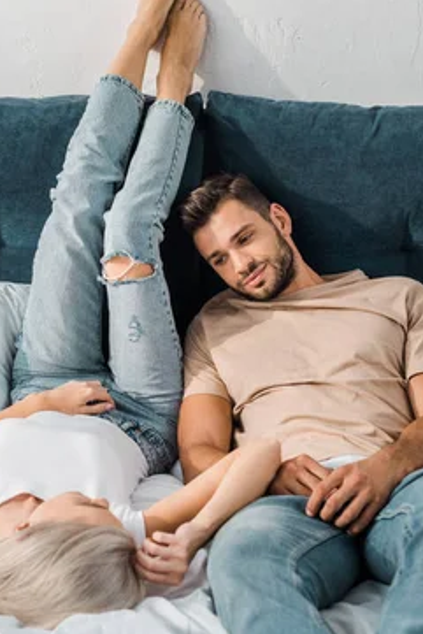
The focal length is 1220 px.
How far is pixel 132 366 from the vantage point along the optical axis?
2.34 m

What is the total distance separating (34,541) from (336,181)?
1.08 metres

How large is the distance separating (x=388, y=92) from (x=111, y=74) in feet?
1.97

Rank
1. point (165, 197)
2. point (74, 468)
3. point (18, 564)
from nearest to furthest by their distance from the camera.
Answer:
1. point (18, 564)
2. point (74, 468)
3. point (165, 197)

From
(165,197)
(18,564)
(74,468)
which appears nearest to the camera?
(18,564)

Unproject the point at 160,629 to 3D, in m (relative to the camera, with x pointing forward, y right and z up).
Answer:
(1.64, -0.07, -0.42)

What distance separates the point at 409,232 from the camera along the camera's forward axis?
2469mm

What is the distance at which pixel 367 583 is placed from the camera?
192 cm

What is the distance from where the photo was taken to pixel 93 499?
6.28 ft

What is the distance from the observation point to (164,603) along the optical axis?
1.73 meters

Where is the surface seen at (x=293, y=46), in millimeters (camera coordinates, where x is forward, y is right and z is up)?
(2635, 178, 583)

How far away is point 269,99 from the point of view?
8.48 ft

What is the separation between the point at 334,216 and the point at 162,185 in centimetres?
35

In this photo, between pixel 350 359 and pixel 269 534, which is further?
pixel 350 359

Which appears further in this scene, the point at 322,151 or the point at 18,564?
the point at 322,151

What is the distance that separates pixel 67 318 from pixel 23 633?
0.85 metres

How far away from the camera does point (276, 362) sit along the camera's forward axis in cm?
228

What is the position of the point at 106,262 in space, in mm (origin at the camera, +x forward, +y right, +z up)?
(2375, -205, 106)

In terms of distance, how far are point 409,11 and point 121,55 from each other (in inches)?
24.3

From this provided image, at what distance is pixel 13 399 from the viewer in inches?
94.1

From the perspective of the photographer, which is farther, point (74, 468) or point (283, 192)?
point (283, 192)

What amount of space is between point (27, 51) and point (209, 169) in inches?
20.2

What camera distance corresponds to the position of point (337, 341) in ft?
7.42
